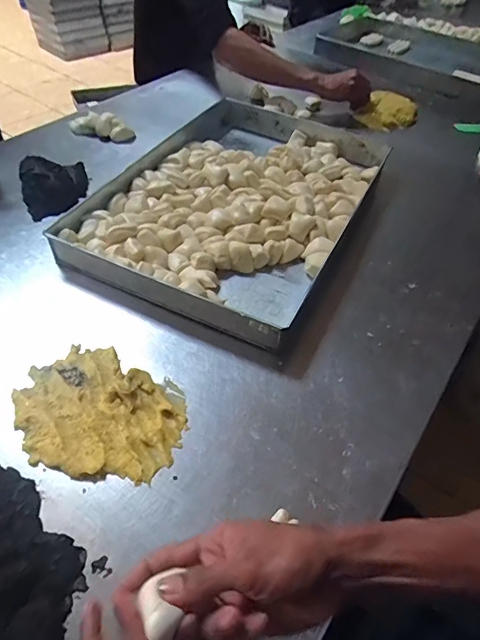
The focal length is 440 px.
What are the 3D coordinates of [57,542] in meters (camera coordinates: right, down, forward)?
(-0.180, 0.219, 0.437)

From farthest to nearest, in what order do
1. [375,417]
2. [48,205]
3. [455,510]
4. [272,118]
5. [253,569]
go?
[455,510], [272,118], [48,205], [375,417], [253,569]

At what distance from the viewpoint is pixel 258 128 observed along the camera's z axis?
1.063 m

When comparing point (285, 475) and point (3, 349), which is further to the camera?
point (3, 349)

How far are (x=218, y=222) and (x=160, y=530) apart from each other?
1.654ft

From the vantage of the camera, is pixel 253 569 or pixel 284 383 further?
pixel 284 383

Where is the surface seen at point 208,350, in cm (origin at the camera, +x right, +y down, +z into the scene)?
(-4.4, 4.3, 62.5)

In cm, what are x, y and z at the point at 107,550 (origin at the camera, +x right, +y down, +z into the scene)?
(-13.2, 22.9, 44.4)

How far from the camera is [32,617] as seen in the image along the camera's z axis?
393mm

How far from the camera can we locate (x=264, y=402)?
57.5cm

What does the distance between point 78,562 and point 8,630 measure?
7.3 centimetres

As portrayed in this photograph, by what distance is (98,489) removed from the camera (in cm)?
48.1

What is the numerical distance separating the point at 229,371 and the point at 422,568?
13.02 inches

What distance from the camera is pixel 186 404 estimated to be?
56.4 cm

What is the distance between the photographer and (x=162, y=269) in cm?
70.2

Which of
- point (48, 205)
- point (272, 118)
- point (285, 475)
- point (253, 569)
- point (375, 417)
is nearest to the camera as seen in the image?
point (253, 569)

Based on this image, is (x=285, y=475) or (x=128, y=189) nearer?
(x=285, y=475)

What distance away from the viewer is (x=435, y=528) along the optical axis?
0.346 meters

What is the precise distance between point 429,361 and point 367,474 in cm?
22.0

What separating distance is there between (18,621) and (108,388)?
24.2 cm

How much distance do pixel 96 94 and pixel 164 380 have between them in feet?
8.144

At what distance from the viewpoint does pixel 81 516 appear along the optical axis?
463mm

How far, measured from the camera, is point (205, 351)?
2.042 ft
